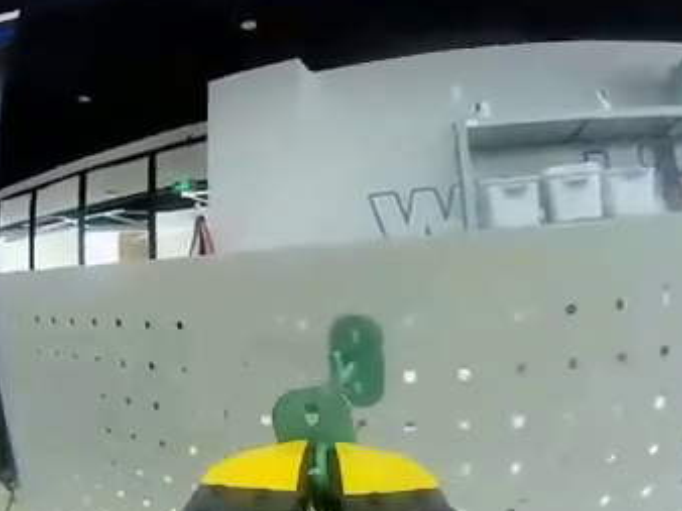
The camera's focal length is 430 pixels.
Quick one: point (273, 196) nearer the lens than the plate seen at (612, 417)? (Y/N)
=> N
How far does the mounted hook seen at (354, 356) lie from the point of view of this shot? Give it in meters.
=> 0.203m
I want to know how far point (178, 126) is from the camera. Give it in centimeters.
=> 376.6cm
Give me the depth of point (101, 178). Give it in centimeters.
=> 422.9cm
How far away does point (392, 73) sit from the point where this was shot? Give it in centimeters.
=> 279.0cm
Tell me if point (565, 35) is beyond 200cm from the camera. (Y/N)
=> Y
